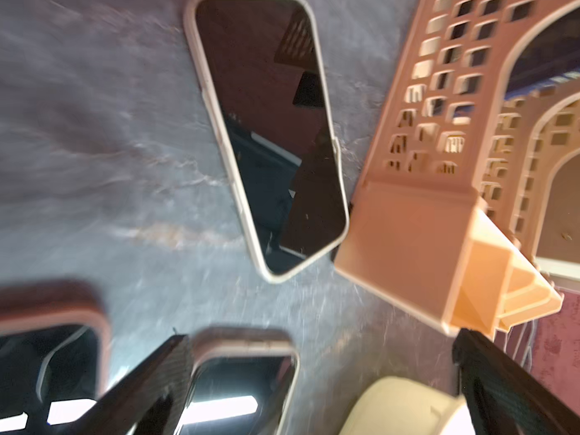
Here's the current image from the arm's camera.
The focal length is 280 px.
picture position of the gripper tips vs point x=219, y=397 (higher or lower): Higher.
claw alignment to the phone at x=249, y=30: 4 cm to the left / 9 cm up.
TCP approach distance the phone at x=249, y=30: 11 cm.
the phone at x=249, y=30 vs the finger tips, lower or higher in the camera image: Higher.
